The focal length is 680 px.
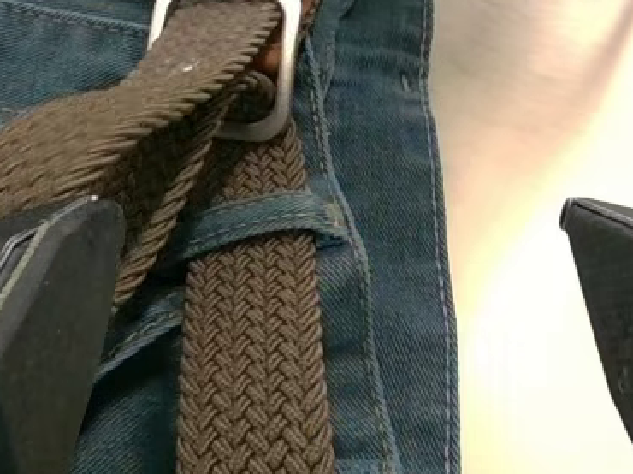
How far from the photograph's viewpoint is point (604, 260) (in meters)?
0.092

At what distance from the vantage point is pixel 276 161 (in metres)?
0.157

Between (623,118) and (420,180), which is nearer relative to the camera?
(420,180)

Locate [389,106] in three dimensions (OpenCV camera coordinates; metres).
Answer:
(0.021, -0.038, 0.196)

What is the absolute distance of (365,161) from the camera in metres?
0.183

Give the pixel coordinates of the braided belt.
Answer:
(255, 367)

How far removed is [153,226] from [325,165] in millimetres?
61

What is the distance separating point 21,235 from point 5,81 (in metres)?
0.104

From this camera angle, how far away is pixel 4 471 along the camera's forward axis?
0.064 m

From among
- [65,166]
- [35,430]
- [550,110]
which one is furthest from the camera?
[550,110]

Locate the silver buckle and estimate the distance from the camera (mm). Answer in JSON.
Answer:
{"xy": [291, 52], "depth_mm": 158}

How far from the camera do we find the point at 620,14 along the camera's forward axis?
0.307 meters

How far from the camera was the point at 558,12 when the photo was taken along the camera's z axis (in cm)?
29.8

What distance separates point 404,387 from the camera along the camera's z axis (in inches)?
6.01

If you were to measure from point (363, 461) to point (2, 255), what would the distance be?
0.088m

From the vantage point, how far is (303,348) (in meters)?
0.135

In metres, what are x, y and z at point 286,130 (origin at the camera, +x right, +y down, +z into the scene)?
(-0.007, -0.025, 0.161)

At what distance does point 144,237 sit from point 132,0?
0.092 meters

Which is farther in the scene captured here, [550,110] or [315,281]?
[550,110]
